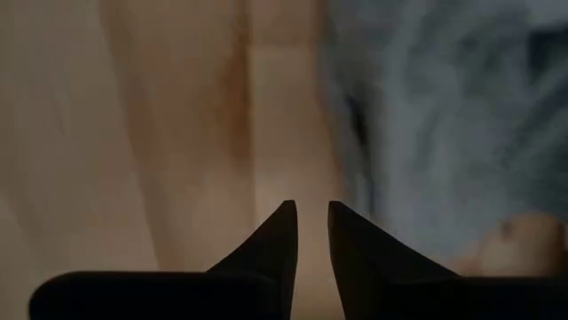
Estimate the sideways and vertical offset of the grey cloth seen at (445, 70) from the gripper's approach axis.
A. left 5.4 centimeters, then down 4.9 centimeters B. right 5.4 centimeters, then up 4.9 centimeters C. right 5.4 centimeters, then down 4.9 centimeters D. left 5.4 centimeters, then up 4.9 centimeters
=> B
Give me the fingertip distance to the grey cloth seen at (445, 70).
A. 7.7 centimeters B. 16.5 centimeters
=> A
